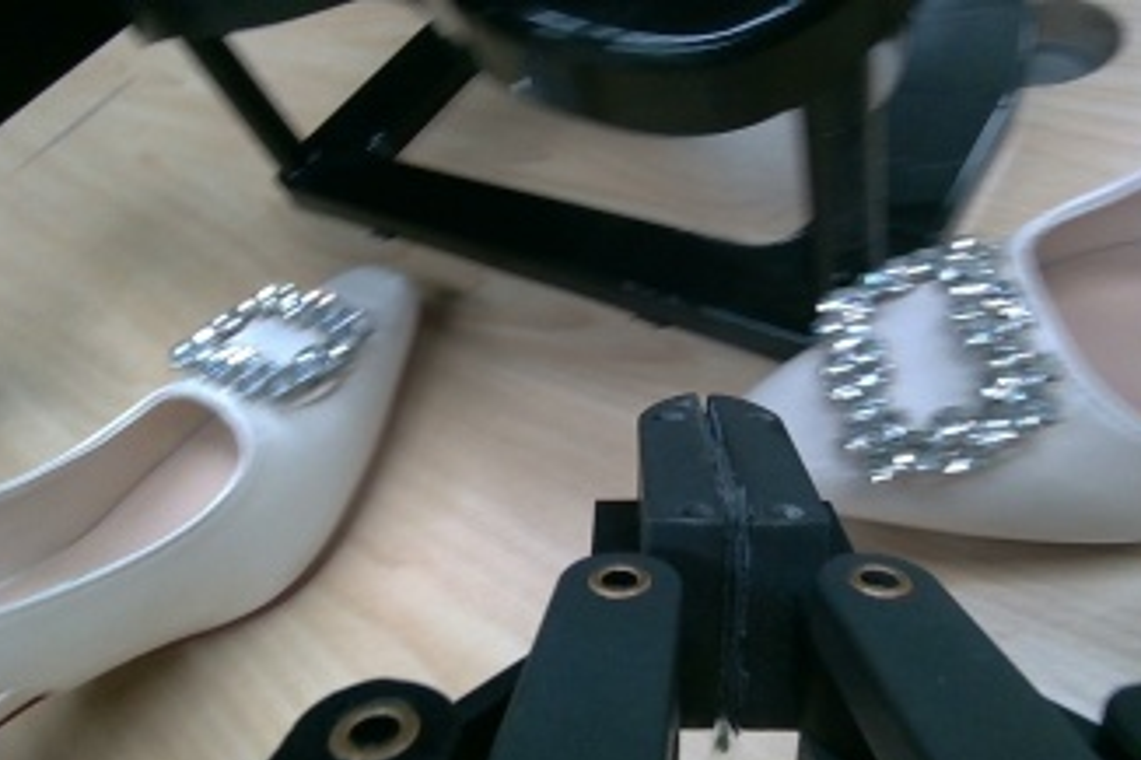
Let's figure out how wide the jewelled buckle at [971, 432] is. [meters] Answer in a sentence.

From the image, the width of the jewelled buckle at [971, 432] is estimated at 0.041m.

